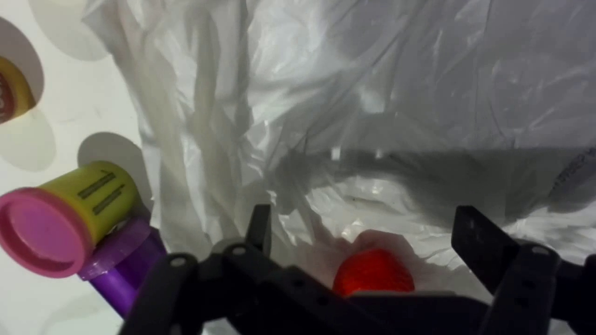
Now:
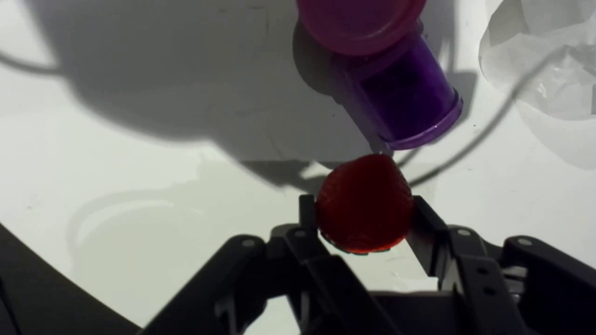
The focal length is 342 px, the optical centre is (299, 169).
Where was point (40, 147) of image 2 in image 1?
out of view
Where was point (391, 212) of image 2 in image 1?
moved
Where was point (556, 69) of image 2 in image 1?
hidden
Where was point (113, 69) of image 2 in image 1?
out of view
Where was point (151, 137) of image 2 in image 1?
out of view
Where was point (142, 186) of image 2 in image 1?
out of view
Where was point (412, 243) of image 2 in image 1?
on the gripper
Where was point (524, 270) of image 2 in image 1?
on the gripper
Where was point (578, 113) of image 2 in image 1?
hidden
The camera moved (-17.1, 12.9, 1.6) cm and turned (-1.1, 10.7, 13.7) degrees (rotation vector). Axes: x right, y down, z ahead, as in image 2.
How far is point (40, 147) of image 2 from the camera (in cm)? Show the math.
Match in image 1: out of view, so can't triangulate
Depth ~ 19.6 cm
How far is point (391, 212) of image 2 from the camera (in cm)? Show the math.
Match in image 1: it moved, so can't triangulate
Depth ~ 14.2 cm
